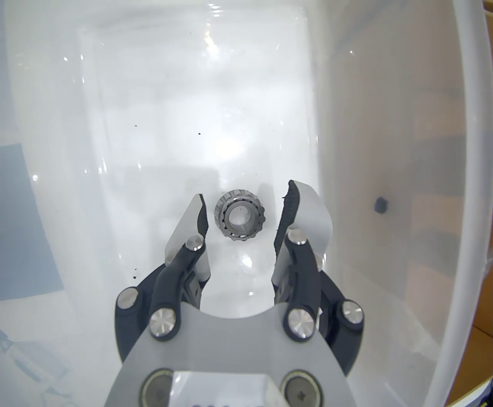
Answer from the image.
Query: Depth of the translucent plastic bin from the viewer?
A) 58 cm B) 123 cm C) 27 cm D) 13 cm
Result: D
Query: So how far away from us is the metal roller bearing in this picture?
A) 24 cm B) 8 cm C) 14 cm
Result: C
